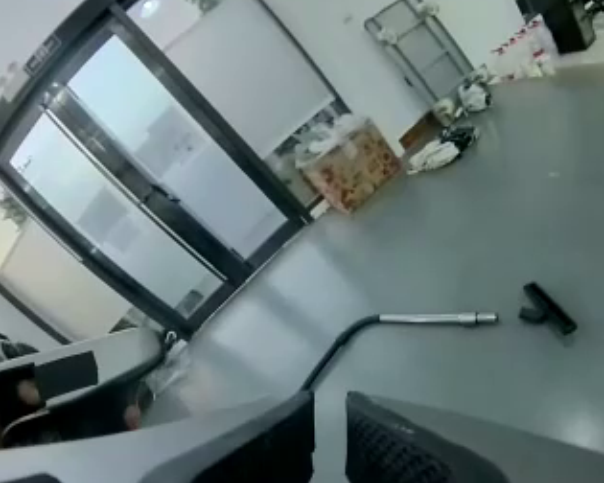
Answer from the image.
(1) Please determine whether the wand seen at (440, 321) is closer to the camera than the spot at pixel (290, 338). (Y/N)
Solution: Y
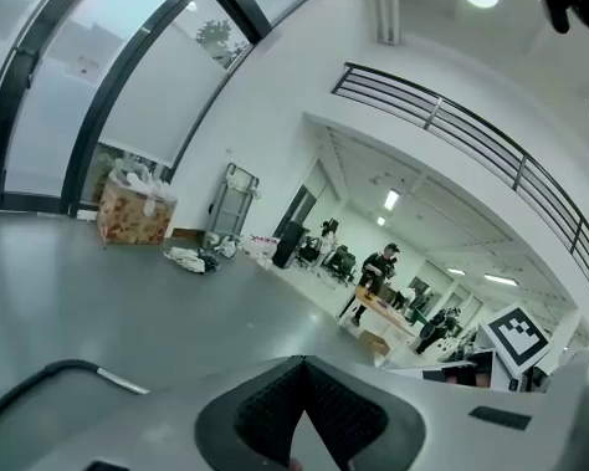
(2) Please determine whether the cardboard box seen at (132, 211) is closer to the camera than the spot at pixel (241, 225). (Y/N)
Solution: Y
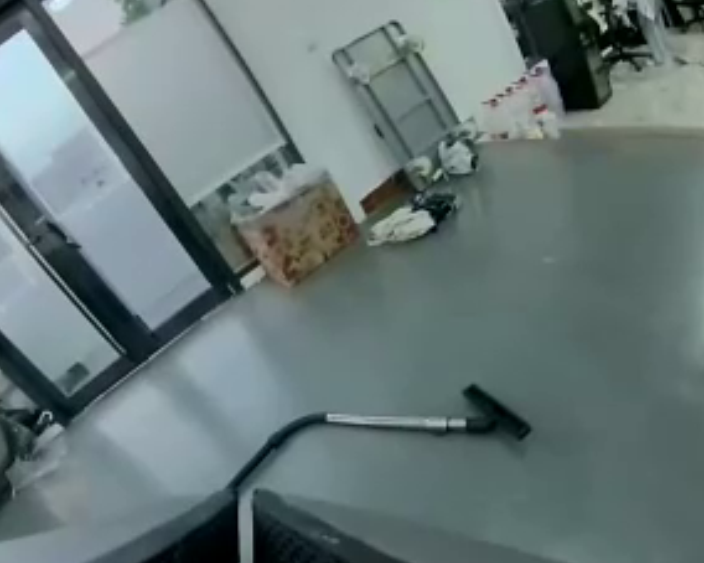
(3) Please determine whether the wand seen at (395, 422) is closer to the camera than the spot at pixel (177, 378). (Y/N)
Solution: Y
